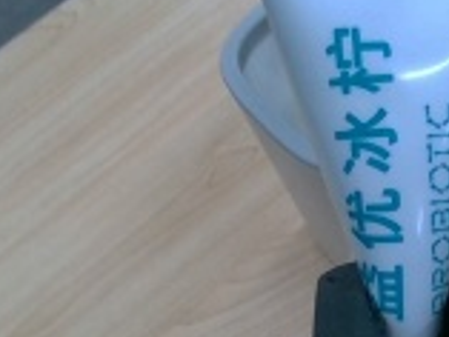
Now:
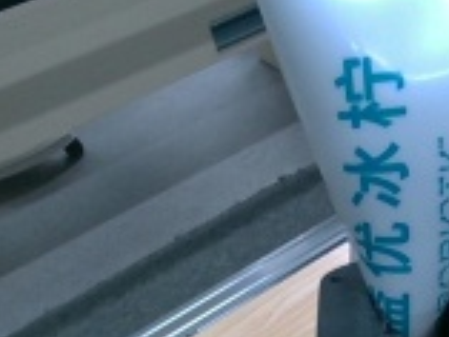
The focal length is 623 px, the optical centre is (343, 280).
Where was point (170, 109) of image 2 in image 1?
out of view
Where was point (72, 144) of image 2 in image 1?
out of view
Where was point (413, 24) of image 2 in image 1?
moved
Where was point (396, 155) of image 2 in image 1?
moved
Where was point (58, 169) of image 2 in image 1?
out of view
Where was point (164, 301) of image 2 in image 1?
hidden
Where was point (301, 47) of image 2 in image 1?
moved
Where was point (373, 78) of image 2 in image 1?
moved
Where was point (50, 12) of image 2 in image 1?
out of view
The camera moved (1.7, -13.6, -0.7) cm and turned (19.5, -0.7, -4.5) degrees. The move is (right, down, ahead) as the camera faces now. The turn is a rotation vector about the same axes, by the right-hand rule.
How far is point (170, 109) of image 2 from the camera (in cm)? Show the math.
In image 1: out of view, so can't triangulate
Estimated depth: about 198.0 cm
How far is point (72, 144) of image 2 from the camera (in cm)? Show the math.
In image 1: out of view, so can't triangulate
Estimated depth: about 187.4 cm
